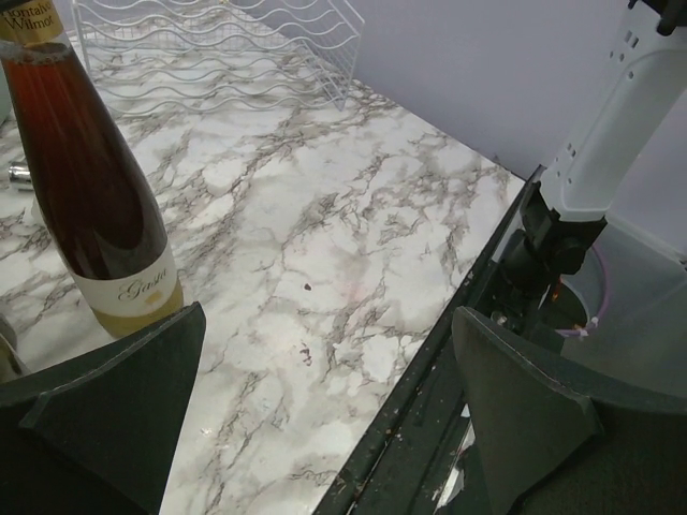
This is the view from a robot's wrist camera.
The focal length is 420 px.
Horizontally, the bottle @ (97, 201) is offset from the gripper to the left.
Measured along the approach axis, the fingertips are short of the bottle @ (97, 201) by 107 millimeters.
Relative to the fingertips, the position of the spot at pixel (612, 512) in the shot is lower.
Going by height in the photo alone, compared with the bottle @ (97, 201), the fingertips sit lower.
